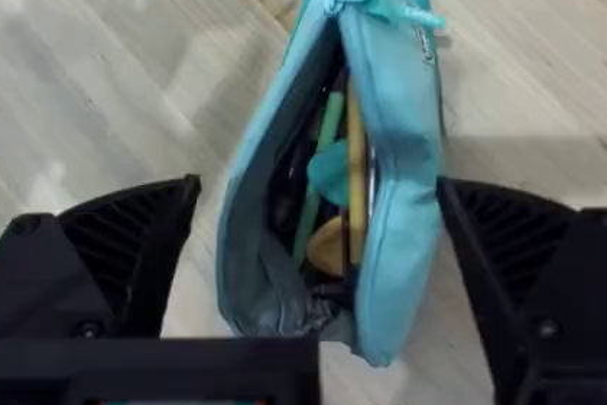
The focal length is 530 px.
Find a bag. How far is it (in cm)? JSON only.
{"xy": [366, 20], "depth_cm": 25.6}
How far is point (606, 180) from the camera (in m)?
0.31
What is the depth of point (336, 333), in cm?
31.0
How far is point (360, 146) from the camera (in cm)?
30.4
